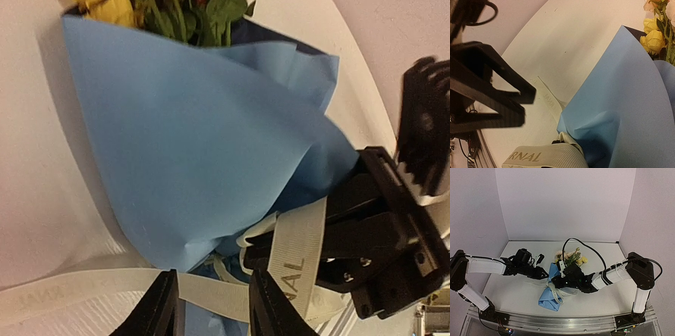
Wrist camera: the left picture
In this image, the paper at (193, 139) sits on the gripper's left.
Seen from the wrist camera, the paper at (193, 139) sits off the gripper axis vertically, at 1.5 inches up.
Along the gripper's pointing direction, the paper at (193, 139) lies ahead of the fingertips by 2.1 inches.
